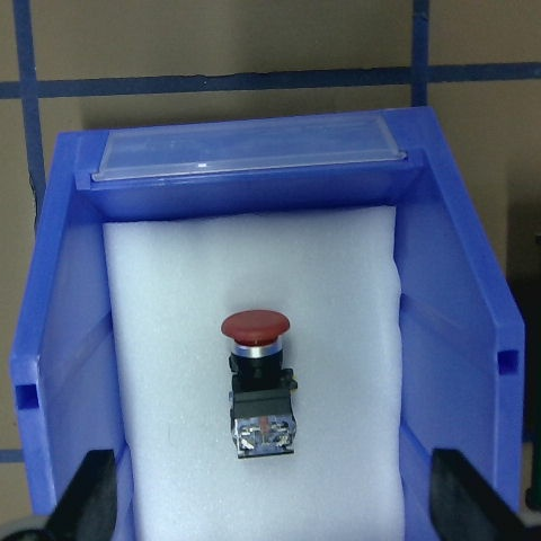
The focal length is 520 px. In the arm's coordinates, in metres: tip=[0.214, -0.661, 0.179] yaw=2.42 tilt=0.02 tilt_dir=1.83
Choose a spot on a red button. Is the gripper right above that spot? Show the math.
Red button: at (253, 327)
Where the gripper would land: (258, 352)
Error right in the picture ≈ -0.003 m
Error up in the picture ≈ 0.014 m
Picture right, in the arm's axes = (cos(yaw), sin(yaw)) = (cos(2.42), sin(2.42)) = (-0.751, 0.661)
Picture up, in the arm's axes = (-sin(yaw), cos(yaw)) = (-0.661, -0.751)
Move = error right × picture right + error up × picture up = -0.003 × (-0.751, 0.661) + 0.014 × (-0.661, -0.751) = (-0.007, -0.012) m
New position = tip + move = (0.214, -0.661) + (-0.007, -0.012) = (0.207, -0.673) m
Length of the move = √((-0.007)² + (-0.012)²) = 0.014 m
Lined up (within 0.02 m)? 0.014 < 0.02, so yes
